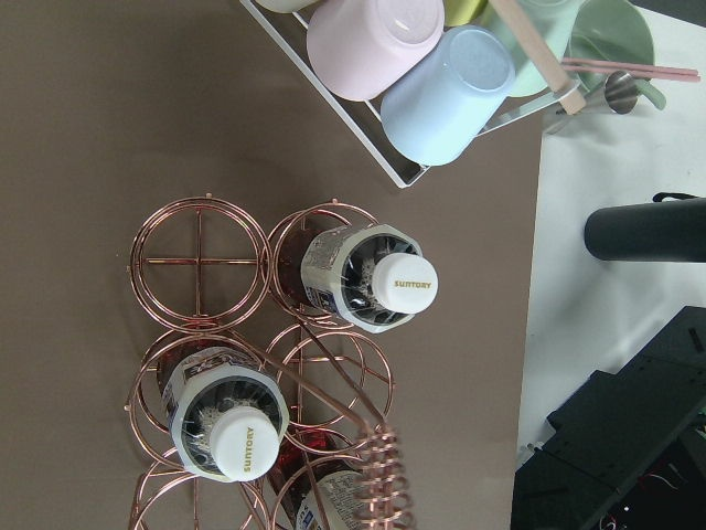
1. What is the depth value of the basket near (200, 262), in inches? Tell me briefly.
Seen from the camera, the basket near (200, 262) lies at a depth of 17.1 in.
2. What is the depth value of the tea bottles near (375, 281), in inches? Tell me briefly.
Seen from the camera, the tea bottles near (375, 281) lies at a depth of 10.5 in.
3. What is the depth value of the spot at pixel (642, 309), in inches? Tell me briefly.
Seen from the camera, the spot at pixel (642, 309) lies at a depth of 28.3 in.
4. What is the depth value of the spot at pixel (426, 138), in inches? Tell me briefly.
Seen from the camera, the spot at pixel (426, 138) lies at a depth of 14.7 in.
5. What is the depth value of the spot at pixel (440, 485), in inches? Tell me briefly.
Seen from the camera, the spot at pixel (440, 485) lies at a depth of 20.2 in.
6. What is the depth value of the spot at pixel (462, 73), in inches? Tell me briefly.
Seen from the camera, the spot at pixel (462, 73) lies at a depth of 12.8 in.
